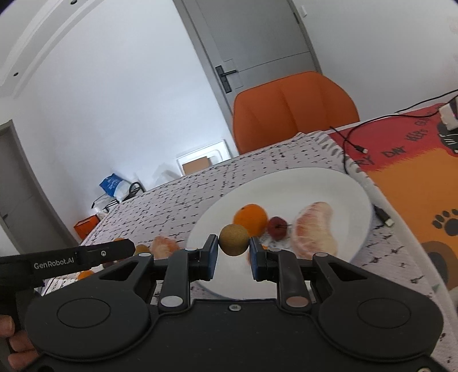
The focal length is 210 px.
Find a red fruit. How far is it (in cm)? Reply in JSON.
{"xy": [277, 226], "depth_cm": 22.7}
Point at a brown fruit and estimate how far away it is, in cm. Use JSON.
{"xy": [234, 238], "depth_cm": 12.5}
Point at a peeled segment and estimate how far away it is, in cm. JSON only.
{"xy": [312, 237], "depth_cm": 19.5}
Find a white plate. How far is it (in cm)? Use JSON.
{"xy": [283, 193], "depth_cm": 28.9}
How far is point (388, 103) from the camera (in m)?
0.790
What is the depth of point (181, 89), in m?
1.584
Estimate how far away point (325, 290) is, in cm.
6.7
